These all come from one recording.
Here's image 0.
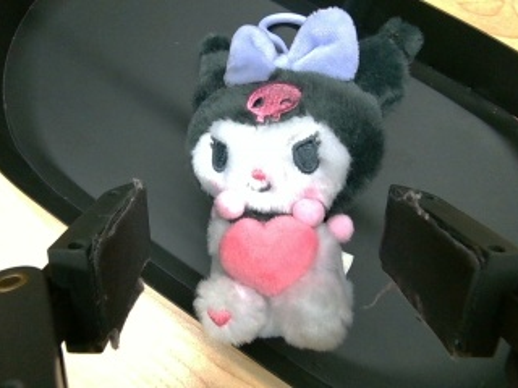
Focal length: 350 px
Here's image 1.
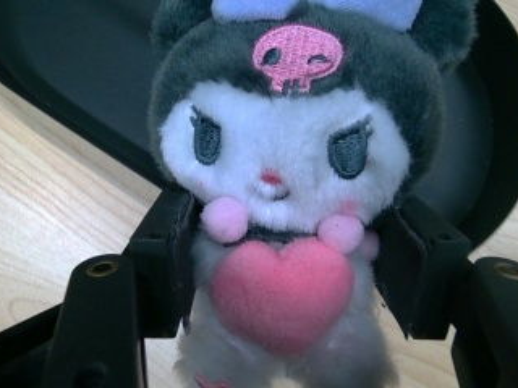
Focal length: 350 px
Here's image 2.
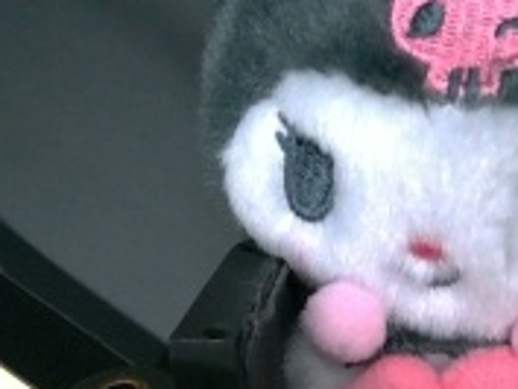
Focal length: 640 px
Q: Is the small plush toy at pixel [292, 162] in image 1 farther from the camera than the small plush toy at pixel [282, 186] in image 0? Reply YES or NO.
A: NO
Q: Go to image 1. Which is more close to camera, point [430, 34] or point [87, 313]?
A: point [87, 313]
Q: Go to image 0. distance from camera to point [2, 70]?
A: 6.8 inches
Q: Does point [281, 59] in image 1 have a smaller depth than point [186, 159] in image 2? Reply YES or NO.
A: YES
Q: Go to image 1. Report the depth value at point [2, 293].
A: 6.9 inches
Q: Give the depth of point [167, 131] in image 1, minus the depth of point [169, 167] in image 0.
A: -3.5 inches
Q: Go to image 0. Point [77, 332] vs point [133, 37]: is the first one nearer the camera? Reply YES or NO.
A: YES
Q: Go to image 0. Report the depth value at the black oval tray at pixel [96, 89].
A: 6.8 inches
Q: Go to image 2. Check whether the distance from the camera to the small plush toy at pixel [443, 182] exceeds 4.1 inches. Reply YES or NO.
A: NO
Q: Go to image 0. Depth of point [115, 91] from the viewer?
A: 6.8 inches
